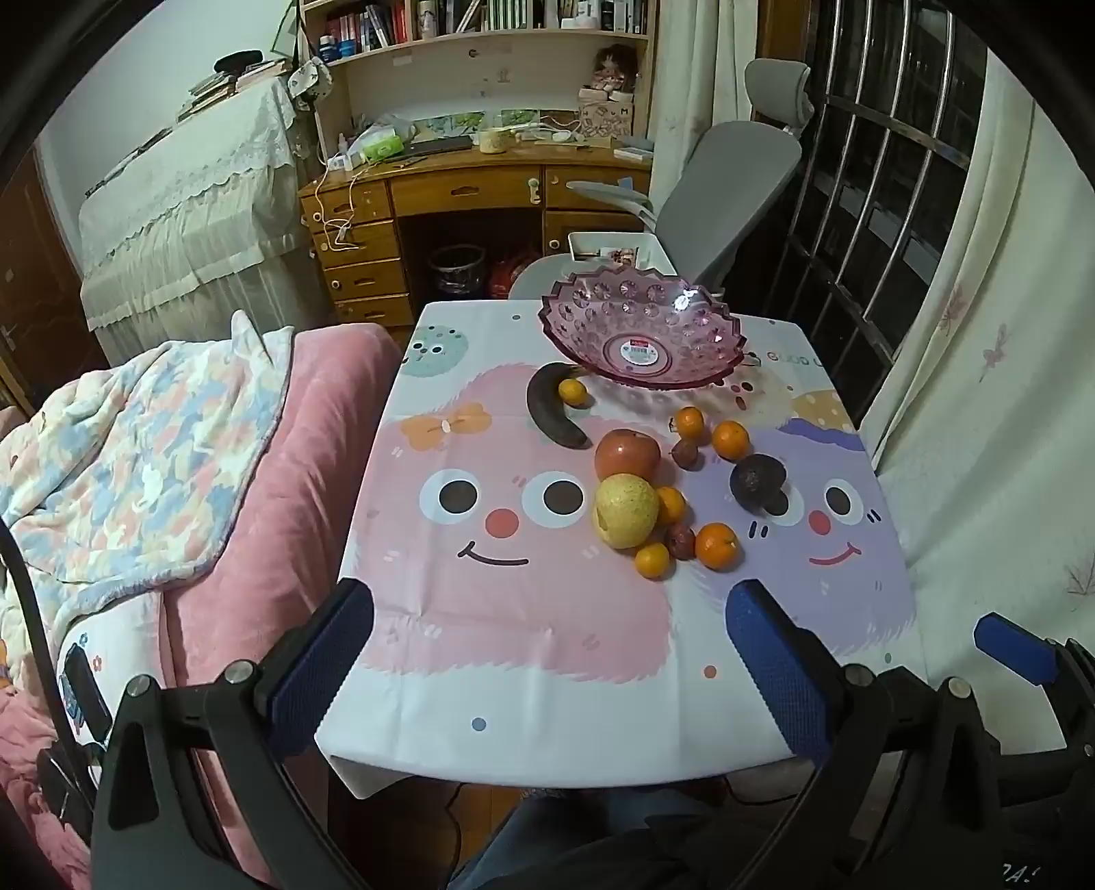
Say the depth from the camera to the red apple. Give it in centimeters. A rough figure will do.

41 cm

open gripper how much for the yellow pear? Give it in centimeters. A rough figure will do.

6 cm

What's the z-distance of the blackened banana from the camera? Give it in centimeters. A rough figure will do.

48 cm

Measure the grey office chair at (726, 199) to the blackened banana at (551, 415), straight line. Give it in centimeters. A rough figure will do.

64 cm

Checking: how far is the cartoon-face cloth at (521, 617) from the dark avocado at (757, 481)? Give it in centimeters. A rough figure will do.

27 cm

